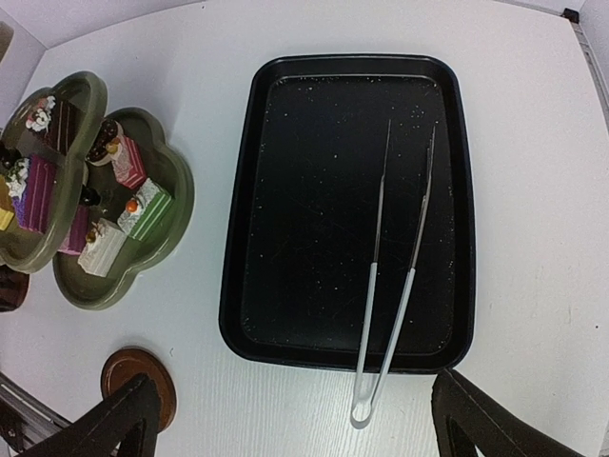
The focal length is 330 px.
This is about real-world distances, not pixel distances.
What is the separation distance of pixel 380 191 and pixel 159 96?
33.8cm

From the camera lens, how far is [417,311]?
11.56 inches

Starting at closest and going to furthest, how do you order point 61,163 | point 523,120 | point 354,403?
point 61,163
point 354,403
point 523,120

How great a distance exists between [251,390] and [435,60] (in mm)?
419

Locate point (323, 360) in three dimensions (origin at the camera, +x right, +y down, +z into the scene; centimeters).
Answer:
(2.3, 12.1, 28.5)

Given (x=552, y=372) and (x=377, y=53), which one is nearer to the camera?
(x=552, y=372)

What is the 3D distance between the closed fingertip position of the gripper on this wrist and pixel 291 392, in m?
0.233

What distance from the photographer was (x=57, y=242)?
0.222 m

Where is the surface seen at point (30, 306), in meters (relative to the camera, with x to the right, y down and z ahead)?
(-0.421, 0.121, 0.388)

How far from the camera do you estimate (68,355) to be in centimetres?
35.5

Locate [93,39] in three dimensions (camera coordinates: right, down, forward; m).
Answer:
(-0.424, -0.393, 0.509)

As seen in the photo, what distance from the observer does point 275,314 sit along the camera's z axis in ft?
1.046

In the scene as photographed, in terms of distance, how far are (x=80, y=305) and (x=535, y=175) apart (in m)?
0.572

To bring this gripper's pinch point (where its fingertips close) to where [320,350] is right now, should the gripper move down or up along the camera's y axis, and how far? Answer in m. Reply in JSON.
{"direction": "down", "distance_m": 0.065}

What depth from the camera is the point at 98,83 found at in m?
0.258

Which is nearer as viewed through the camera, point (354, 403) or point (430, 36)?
point (354, 403)

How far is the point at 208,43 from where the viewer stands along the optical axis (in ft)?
1.404

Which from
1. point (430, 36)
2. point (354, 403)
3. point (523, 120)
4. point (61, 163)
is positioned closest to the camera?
point (61, 163)

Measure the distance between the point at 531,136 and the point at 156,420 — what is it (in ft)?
1.397

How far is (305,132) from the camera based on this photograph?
1.178 ft

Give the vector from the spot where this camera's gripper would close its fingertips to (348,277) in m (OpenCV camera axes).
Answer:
(0.050, -0.005, 0.220)

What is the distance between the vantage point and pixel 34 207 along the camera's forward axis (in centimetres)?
22.4

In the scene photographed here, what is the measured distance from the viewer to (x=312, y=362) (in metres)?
0.282

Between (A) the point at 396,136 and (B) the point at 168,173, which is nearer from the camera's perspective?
(A) the point at 396,136

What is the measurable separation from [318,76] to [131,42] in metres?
0.371

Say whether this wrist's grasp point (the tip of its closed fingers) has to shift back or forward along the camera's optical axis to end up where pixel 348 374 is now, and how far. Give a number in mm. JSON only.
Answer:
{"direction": "forward", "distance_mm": 200}

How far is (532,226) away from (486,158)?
0.089 metres
